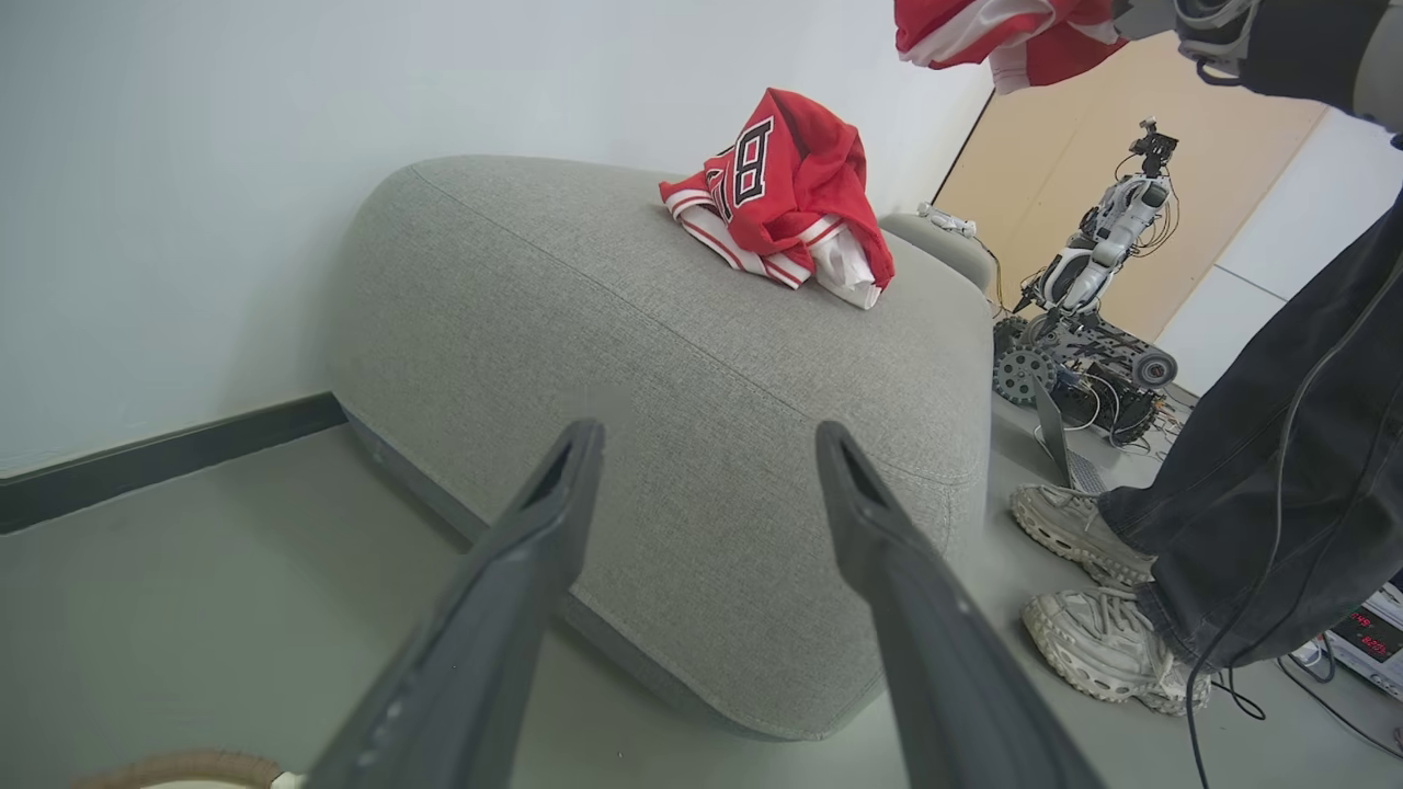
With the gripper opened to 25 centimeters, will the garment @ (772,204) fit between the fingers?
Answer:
yes
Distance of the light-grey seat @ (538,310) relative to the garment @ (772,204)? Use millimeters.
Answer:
184
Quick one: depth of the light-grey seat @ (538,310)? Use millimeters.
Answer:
353
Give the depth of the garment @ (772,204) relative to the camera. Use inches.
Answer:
15.1
